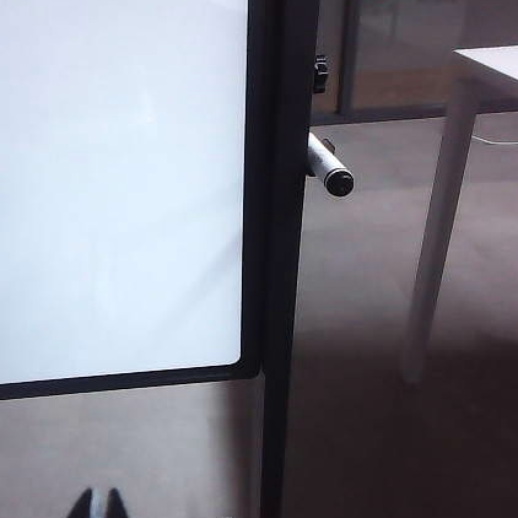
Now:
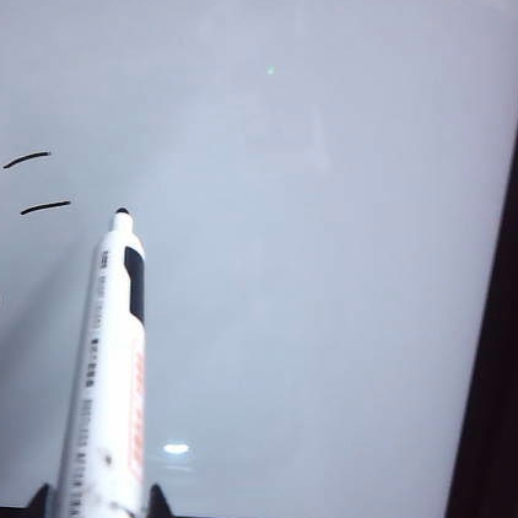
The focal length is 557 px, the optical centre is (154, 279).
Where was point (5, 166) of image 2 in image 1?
out of view
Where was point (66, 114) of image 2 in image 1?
out of view
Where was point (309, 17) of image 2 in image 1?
out of view
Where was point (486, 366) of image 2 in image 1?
[253, 162]
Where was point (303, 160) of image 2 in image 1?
out of view
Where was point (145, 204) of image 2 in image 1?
out of view
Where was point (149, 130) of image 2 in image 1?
out of view
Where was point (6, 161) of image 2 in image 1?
out of view
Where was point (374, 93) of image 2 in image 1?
out of view
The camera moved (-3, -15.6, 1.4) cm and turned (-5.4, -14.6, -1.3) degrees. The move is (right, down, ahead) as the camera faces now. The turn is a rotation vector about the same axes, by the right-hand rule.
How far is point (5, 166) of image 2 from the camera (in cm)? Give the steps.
In image 1: out of view, so can't triangulate
Estimated depth ≈ 29.1 cm
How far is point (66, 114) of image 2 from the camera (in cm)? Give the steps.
In image 1: out of view, so can't triangulate
Estimated depth ≈ 26.9 cm
